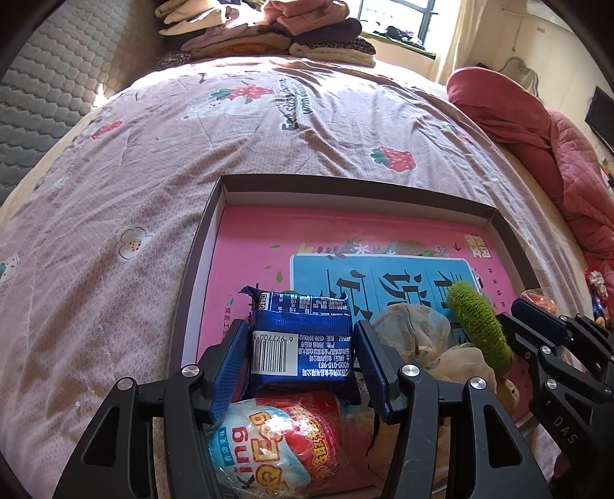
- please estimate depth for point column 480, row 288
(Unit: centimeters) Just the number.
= 17.3
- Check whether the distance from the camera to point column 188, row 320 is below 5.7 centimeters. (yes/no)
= no
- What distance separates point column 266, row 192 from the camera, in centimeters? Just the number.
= 19.0
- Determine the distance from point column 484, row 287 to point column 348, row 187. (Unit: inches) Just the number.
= 6.3
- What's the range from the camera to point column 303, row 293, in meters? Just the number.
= 0.157
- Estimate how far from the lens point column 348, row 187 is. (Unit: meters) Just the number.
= 0.193
